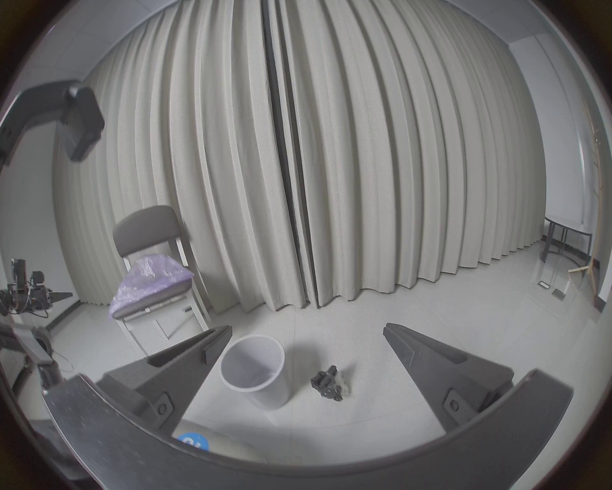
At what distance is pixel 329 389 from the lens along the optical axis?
0.439 metres

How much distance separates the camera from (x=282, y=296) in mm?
1042

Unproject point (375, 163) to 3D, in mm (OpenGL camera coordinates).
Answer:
(384, 448, -804)

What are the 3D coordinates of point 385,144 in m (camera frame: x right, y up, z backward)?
(0.423, 0.530, -0.736)

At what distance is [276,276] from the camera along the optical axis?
99.6 cm

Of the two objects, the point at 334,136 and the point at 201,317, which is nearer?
the point at 201,317

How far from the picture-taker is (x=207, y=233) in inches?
36.90

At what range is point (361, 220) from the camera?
0.922 meters

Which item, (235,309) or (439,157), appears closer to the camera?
(439,157)

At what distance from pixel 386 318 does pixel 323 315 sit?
369 millimetres

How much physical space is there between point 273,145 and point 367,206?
0.608m

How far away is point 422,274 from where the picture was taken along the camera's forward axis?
101.4 cm

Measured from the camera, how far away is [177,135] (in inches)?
27.58

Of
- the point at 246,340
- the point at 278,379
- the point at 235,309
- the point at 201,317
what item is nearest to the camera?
the point at 278,379

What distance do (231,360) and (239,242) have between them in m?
0.645

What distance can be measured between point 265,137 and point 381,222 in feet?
2.555

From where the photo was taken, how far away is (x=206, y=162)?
0.746m

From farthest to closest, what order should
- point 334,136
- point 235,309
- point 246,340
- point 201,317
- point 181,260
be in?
point 235,309 → point 181,260 → point 334,136 → point 201,317 → point 246,340

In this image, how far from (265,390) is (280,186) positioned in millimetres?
838

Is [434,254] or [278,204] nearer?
[278,204]

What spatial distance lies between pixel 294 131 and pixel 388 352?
45.65 inches

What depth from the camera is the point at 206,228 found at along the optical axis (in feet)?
3.035

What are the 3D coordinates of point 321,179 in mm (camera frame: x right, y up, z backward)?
(84, 346, -837)
